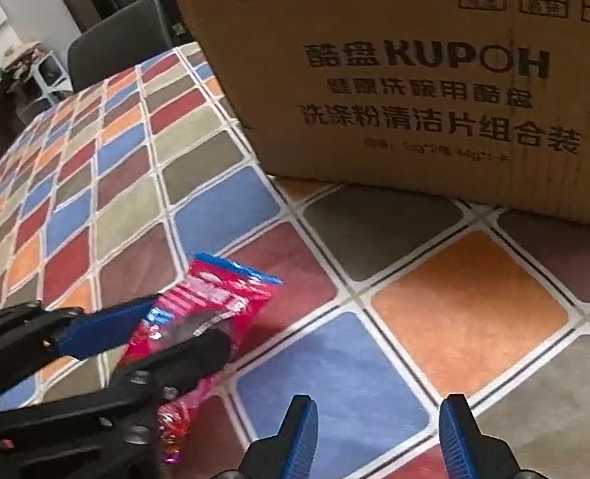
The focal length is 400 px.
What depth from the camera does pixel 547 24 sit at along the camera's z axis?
0.101 m

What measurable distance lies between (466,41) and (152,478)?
171mm

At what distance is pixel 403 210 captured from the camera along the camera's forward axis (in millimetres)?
209

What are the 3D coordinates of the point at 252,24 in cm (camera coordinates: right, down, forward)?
(-2.4, -9.9, 16.6)

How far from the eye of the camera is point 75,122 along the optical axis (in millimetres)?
620

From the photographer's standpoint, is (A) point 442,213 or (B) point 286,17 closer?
(B) point 286,17

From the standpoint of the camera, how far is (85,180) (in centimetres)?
41.6

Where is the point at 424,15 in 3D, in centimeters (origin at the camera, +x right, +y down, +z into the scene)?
(4.2, -8.4, 12.6)

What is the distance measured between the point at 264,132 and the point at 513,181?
0.450 feet

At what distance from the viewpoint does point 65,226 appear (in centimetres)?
36.7

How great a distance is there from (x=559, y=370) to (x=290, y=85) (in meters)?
0.177

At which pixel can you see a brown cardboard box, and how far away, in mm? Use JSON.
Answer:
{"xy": [457, 65], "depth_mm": 135}

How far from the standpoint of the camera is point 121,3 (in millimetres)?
1528

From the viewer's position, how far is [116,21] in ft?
2.453

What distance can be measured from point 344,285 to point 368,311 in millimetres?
20

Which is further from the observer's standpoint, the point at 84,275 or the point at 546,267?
the point at 84,275

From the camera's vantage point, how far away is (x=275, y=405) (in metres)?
0.167

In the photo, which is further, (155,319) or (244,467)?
(155,319)
